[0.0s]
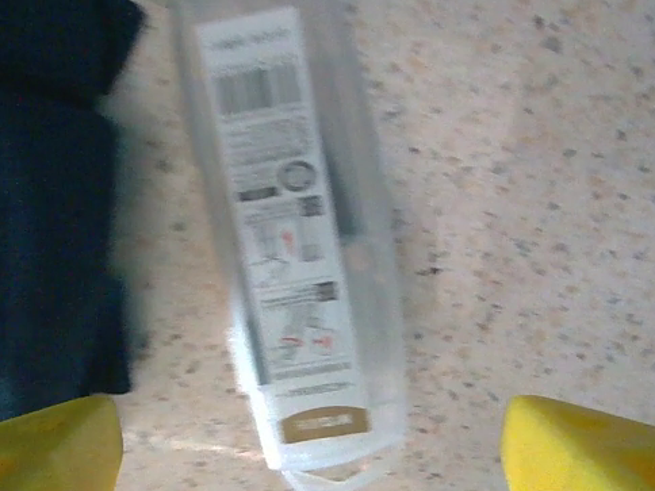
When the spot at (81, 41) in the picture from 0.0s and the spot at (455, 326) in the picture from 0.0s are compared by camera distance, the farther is the spot at (455, 326) in the picture from 0.0s.
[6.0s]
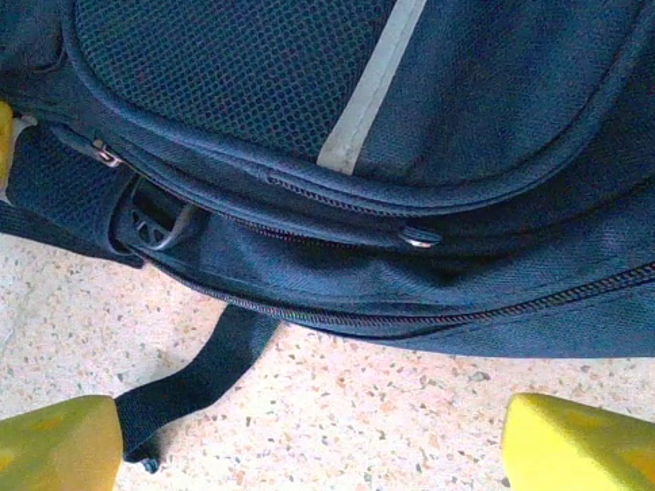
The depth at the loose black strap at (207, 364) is 234 millimetres.
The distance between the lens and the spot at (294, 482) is 219 millimetres.
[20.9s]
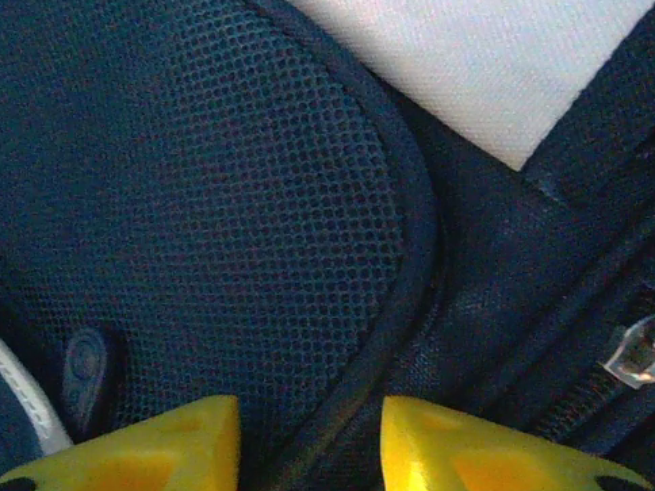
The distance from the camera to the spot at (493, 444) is 73 millimetres.
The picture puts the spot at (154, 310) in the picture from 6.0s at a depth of 249 millimetres.
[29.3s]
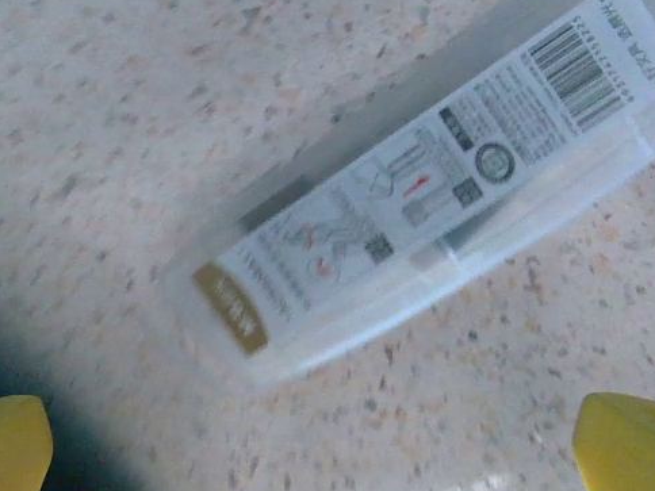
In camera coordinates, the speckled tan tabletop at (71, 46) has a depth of 135 millimetres.
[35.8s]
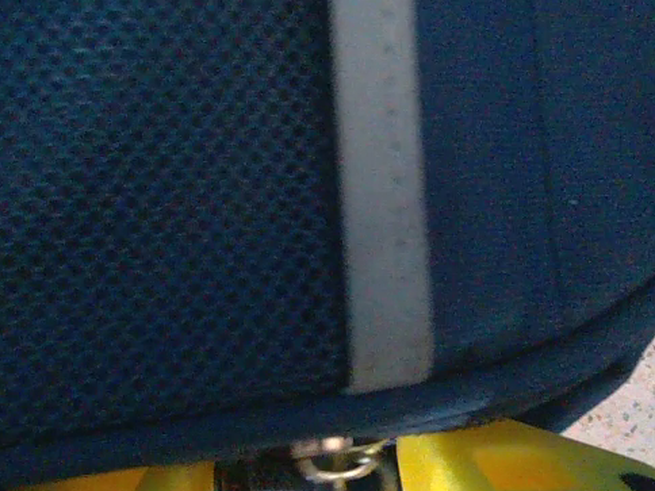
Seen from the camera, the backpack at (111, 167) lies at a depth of 57 millimetres.
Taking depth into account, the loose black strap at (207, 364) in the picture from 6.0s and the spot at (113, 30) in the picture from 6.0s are 144 millimetres apart.
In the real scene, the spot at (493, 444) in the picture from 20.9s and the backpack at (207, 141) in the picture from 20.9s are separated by 67 millimetres, point to point.
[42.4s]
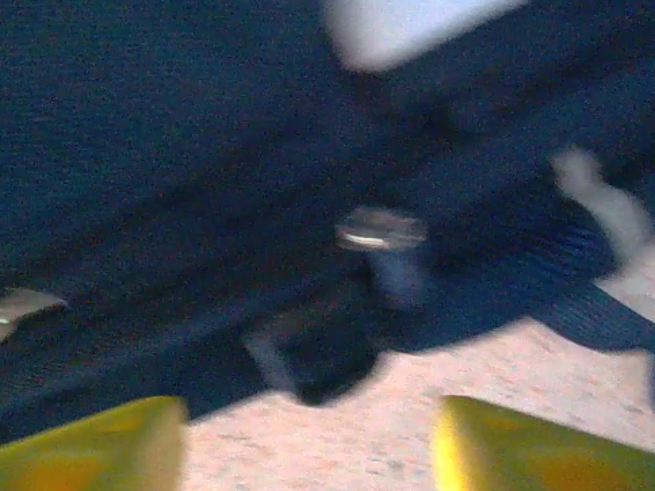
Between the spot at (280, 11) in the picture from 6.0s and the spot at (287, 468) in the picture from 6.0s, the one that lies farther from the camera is the spot at (287, 468) in the picture from 6.0s.
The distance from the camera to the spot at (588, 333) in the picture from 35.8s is 68 millimetres.
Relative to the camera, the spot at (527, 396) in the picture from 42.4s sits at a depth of 216 millimetres.
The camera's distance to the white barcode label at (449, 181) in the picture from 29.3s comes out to 116 millimetres.
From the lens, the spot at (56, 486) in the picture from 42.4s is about 72 millimetres away.
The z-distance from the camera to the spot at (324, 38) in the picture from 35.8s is 60 millimetres.
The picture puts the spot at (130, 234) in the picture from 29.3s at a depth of 143 millimetres.
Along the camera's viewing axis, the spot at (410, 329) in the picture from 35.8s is 62 millimetres out.
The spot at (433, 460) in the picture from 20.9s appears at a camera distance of 68 millimetres.
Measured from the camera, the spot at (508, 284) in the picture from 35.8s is 65 millimetres away.
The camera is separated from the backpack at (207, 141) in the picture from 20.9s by 94 millimetres.
